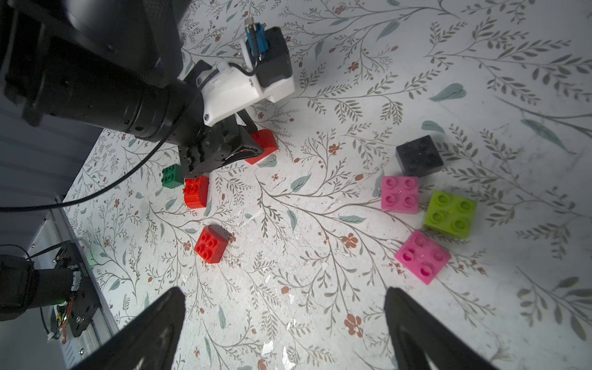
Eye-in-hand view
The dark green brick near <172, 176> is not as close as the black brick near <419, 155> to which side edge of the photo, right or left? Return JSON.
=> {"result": "right"}
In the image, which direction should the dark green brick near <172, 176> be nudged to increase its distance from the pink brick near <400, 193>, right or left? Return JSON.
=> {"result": "left"}
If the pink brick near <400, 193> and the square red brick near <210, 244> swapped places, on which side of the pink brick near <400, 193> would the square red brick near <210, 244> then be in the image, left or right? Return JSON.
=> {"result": "right"}
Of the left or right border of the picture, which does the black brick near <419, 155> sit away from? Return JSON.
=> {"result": "left"}
